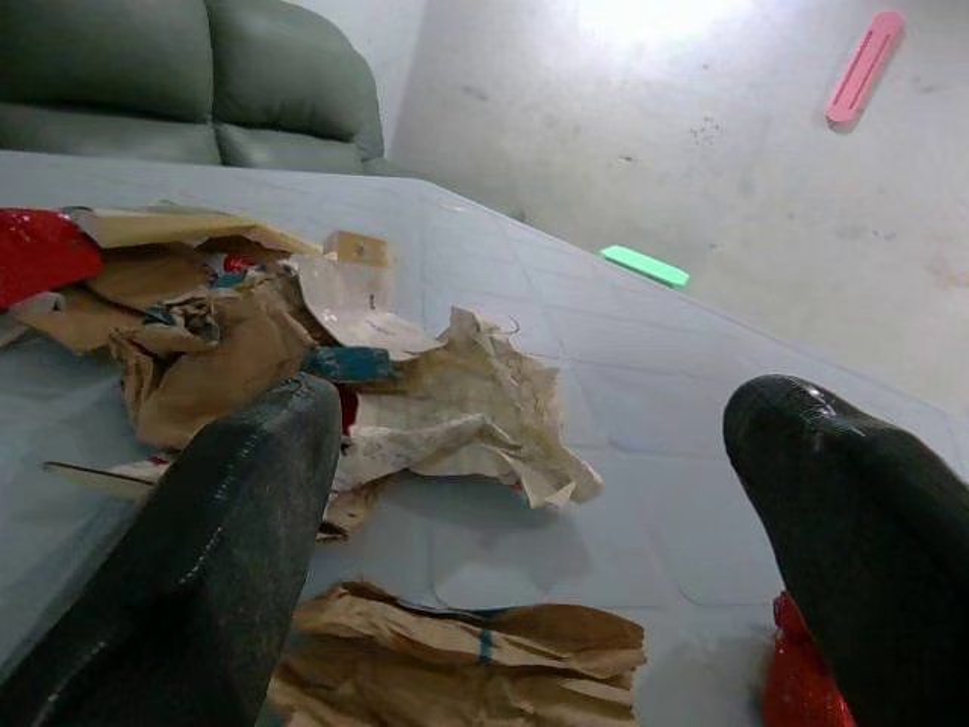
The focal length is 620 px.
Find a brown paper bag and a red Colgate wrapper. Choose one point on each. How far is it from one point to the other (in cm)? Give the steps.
Brown paper bag: at (379, 659), depth ≈ 16.2 cm
Red Colgate wrapper: at (46, 250), depth ≈ 28.7 cm
Difference across the image ≈ 22.0 cm
Depth difference = 28.7 - 16.2 = 12.5 cm
Straight-line distance = √(difference across the image² + depth difference²) = √(22.0² + 12.5²) = 25.3 cm
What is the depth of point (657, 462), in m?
0.350
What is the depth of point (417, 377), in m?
0.282
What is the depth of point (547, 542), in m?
0.254
